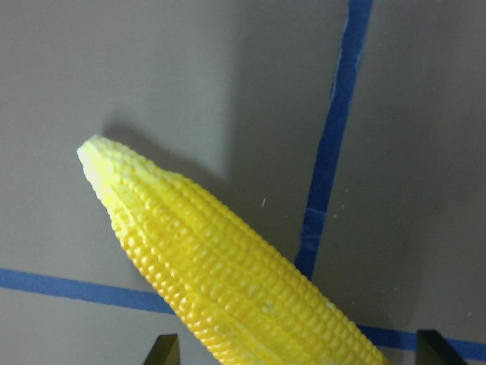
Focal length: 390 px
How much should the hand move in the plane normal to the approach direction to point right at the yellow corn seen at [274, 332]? Correction is 8 millimeters to the left and 6 millimeters up.
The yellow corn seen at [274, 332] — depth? About 155 millimeters.
